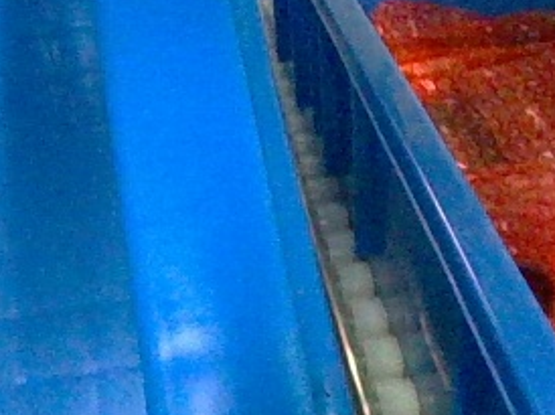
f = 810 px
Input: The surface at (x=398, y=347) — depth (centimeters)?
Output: About 40.0 cm.
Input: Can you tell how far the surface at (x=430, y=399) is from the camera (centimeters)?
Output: Somewhere near 34.5 cm.
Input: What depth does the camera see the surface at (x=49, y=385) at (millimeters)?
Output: Close to 236 mm.
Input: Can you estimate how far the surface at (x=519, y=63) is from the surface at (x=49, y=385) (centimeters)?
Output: Just about 38.8 cm.
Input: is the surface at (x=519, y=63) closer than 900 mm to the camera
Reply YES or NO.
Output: YES.
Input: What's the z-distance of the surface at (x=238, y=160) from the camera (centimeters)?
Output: It's 8.3 cm away.
